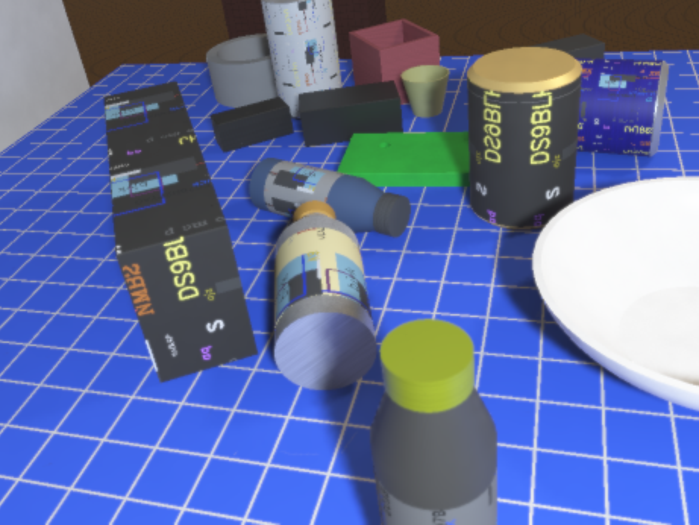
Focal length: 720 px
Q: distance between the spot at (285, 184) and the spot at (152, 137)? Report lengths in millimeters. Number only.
102
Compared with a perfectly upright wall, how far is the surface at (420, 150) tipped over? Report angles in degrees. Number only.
90
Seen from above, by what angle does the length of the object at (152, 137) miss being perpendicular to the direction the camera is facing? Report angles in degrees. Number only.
72
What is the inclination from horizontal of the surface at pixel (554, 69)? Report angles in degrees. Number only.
1
